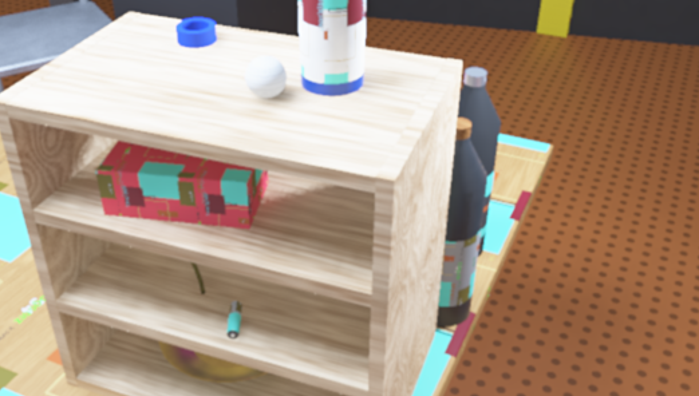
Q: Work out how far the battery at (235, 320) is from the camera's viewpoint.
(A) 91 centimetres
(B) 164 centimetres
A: A
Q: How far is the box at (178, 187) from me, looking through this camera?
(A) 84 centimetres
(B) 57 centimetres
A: A
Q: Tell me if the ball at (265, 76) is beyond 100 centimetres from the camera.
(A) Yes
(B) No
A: B
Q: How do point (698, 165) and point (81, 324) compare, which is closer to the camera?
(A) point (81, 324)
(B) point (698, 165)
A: A
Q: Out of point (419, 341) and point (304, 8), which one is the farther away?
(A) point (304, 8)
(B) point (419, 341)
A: B
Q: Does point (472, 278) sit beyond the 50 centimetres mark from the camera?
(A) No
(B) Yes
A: B
